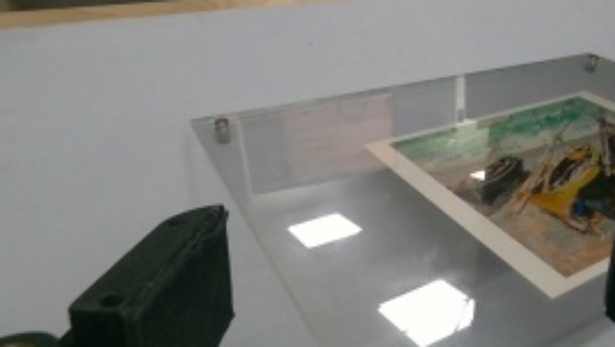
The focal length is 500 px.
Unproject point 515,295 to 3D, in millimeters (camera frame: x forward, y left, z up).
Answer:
(225, -100, -58)

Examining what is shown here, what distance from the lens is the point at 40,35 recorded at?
361 millimetres

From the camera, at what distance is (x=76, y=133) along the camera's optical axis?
0.291 meters

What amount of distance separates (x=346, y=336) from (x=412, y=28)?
29.3 cm

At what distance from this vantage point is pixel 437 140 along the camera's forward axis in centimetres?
30.5

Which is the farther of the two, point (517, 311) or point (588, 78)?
point (588, 78)

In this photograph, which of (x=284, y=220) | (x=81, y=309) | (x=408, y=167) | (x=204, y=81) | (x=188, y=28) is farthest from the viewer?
(x=188, y=28)

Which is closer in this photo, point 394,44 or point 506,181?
point 506,181

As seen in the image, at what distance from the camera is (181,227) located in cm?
8.9

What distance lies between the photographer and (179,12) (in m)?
0.408

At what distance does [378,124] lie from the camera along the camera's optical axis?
0.316m

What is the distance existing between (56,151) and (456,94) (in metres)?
0.250

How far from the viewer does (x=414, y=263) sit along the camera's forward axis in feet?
0.777

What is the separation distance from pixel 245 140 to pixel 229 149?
0.012 m

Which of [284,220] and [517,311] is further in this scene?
[284,220]

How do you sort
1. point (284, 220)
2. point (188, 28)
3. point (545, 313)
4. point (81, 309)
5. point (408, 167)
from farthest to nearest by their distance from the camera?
point (188, 28)
point (408, 167)
point (284, 220)
point (545, 313)
point (81, 309)

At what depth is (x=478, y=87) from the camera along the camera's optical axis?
354mm

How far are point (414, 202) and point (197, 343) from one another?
0.199 m

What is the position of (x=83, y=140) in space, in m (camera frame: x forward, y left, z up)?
(0.287, 0.121, 0.017)

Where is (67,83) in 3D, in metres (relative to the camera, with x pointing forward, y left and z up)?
(0.324, 0.144, 0.054)

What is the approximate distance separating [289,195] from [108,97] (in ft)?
0.437

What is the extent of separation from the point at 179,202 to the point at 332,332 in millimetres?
104

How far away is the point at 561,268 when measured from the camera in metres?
0.200
